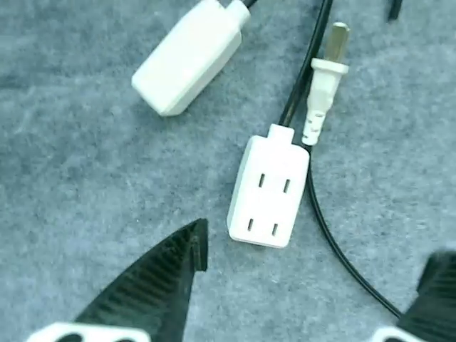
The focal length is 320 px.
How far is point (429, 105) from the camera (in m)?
0.163
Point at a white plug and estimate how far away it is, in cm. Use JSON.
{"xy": [198, 46], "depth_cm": 13.7}
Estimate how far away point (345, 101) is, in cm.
16.5
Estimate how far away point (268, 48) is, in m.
0.164
